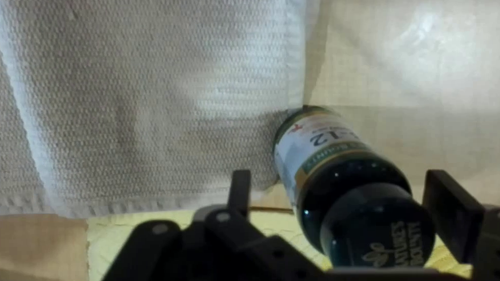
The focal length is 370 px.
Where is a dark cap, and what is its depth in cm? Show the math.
Location: (378, 225)
Edges: (322, 224), (434, 226)
Size in pixels = √((434 - 322)² + (226 - 224)²) = 112 px
True size ≈ 4.1 cm
Depth = focal length · true size / size in pixels = 370 · 4.1 / 112 = 13.5 cm
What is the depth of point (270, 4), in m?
0.20
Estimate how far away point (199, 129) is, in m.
0.22
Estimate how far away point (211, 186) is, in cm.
23.2
